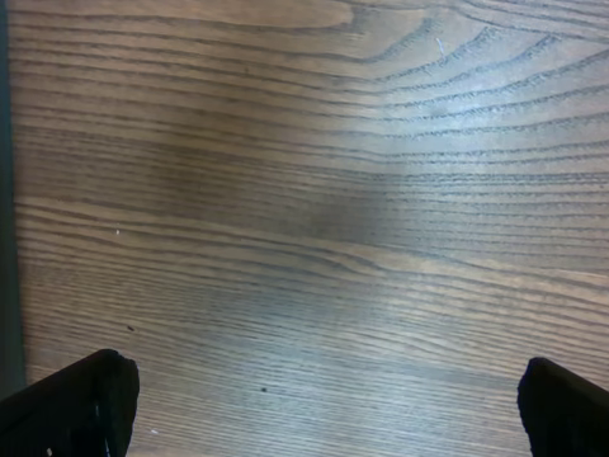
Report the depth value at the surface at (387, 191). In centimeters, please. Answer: 22.5cm
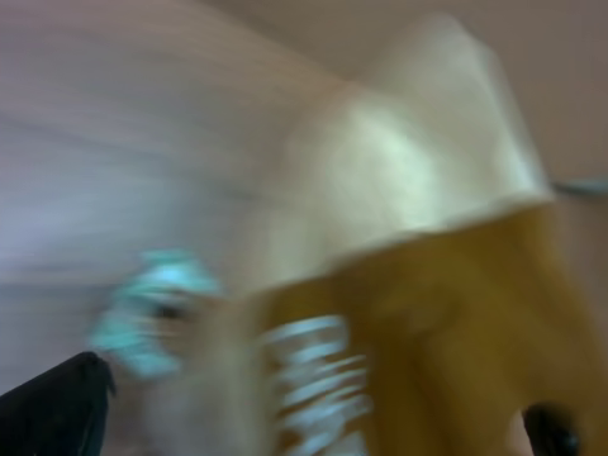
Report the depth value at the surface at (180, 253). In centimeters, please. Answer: 33.3cm
